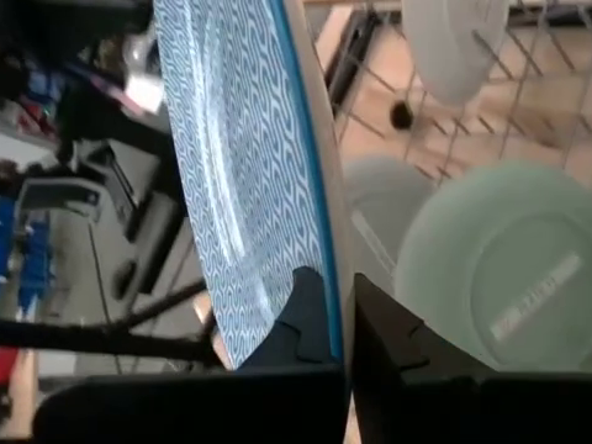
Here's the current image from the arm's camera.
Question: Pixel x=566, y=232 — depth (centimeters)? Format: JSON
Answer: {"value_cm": 27.3}

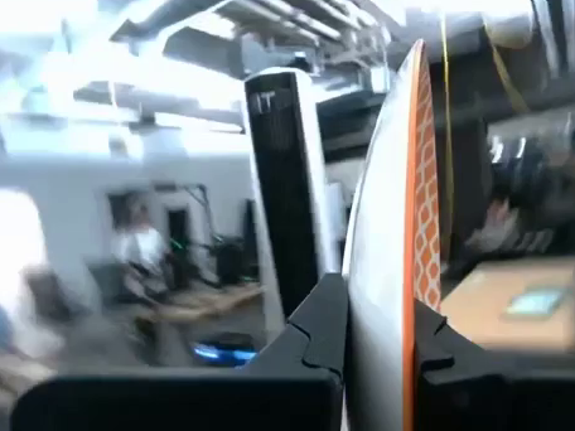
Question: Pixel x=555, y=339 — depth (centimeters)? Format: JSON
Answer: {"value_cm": 163.7}

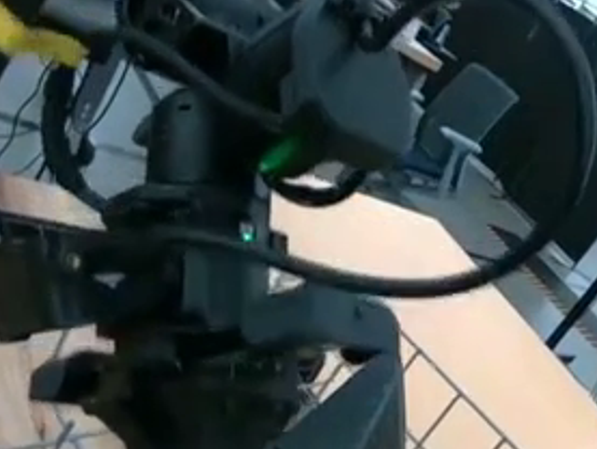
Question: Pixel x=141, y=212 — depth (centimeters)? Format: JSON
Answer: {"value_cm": 30.9}

